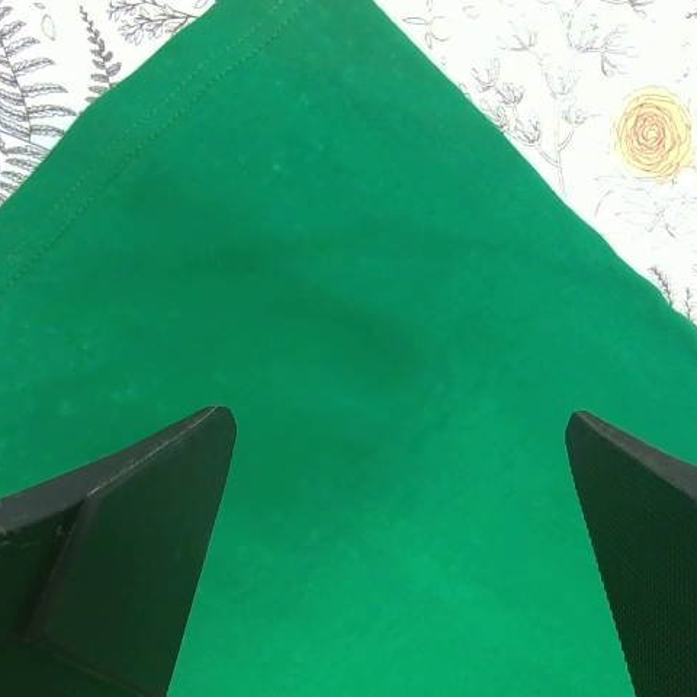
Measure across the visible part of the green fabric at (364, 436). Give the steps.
Actual span: about 21.7 cm
Endpoints: (193, 612), (577, 219)
Span in pixels = sqrt((577 - 193)^2 + (612 - 219)^2) = 549 px
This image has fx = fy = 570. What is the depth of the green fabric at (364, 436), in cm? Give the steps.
Depth = focal length * actual span / span in pixels = 570 * 21.7 / 549 = 22.5 cm
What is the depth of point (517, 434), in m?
0.236
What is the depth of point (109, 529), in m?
0.090
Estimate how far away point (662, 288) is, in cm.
24.2
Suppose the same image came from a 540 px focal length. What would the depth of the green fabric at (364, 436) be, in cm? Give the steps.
Depth = focal length * actual span / span in pixels = 540 * 21.7 / 549 = 21.3 cm
